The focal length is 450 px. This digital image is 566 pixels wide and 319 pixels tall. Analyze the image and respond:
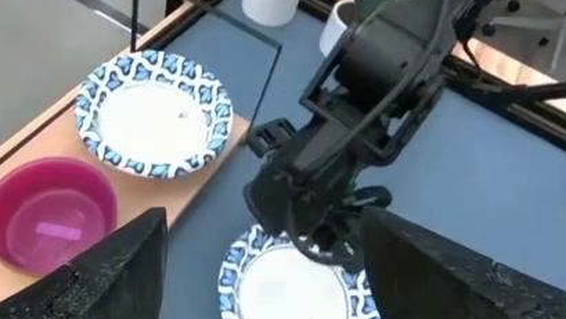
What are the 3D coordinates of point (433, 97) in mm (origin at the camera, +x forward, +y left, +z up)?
(331, -105, 44)

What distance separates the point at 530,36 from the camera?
2717 millimetres

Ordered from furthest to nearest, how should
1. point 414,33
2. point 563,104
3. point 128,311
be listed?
1. point 563,104
2. point 414,33
3. point 128,311

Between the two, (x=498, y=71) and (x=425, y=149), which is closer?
(x=425, y=149)

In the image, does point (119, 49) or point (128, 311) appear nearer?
point (128, 311)

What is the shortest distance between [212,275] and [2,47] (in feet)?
4.933

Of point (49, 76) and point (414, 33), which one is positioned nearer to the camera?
point (414, 33)

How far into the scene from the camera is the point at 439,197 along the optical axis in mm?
698

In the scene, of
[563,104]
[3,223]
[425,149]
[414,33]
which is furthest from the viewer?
[563,104]

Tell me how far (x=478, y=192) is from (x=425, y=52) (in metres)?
0.473

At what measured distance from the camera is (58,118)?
51.3 centimetres

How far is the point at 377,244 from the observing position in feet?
0.329

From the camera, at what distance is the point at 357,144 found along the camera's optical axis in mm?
326

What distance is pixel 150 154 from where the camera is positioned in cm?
51.5

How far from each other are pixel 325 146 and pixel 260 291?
26.1 cm

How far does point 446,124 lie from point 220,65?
0.396 meters

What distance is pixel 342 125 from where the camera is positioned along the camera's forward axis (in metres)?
0.332

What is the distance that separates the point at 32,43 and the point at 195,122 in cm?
138.4

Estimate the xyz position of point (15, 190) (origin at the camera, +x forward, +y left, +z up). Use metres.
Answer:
(0.397, 0.254, -0.030)

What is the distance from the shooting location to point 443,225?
0.670m

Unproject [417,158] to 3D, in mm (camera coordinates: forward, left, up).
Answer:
(732, -206, 2)

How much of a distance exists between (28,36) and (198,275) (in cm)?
152.1

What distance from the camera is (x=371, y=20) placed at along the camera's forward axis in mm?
325
